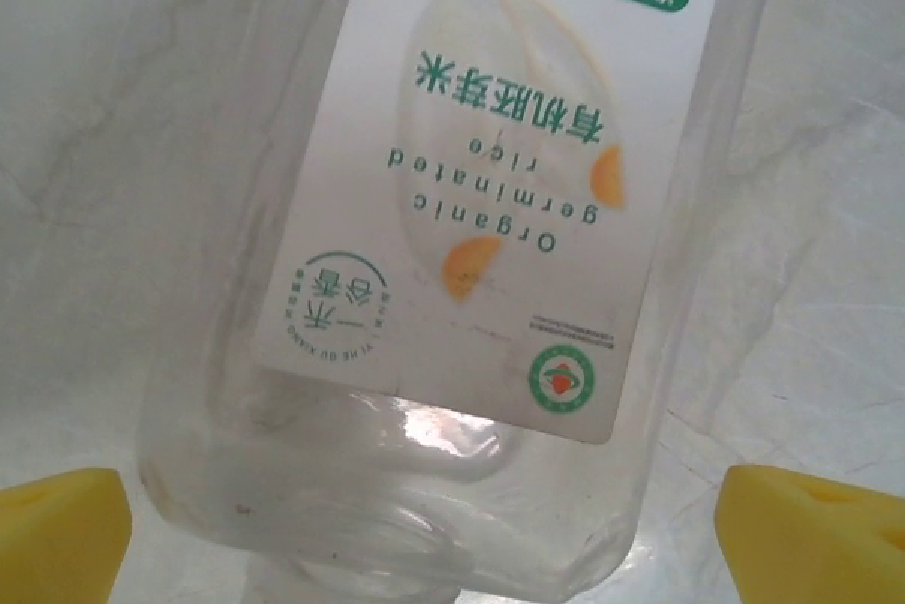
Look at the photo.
Q: how far are the fingertips from the white-labelled bottle at column 471, row 243 in inches?
1.6 in
